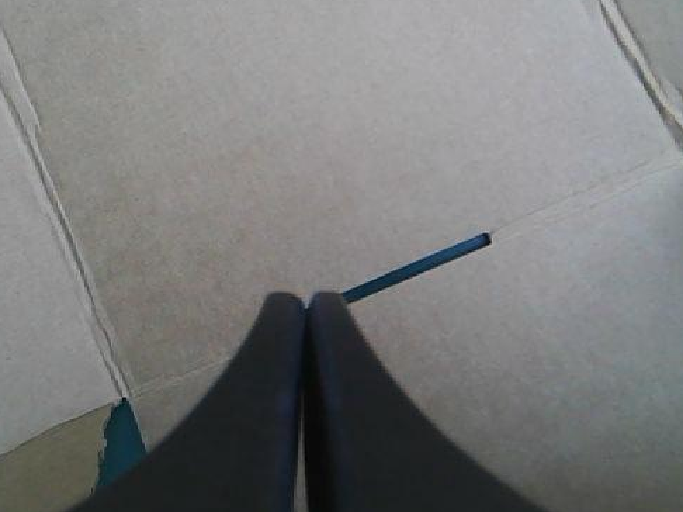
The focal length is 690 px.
| the board at (298, 65) sideways distance from gripper | Left: 0.1 centimeters. |
| the board at (298, 65) forward distance from tips along the tool axis | 10.6 centimeters. |
